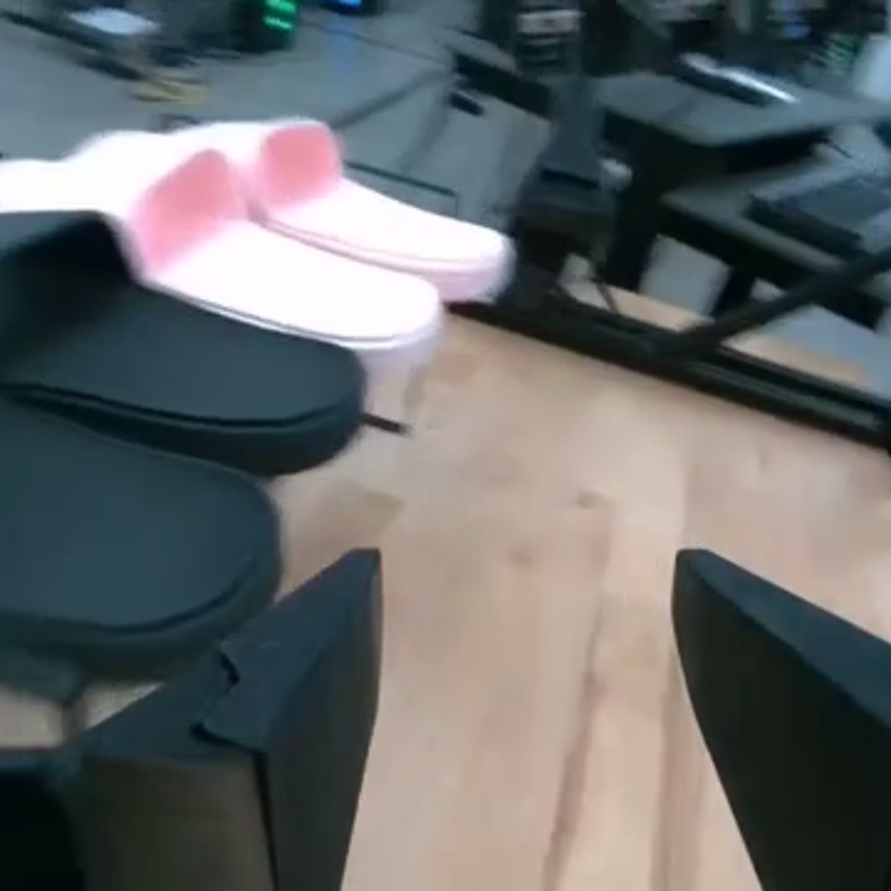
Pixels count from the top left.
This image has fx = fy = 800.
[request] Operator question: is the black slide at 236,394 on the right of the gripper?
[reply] no
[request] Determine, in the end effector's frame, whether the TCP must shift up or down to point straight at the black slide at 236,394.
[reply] down
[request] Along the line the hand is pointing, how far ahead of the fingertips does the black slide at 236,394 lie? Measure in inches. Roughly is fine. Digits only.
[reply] 7
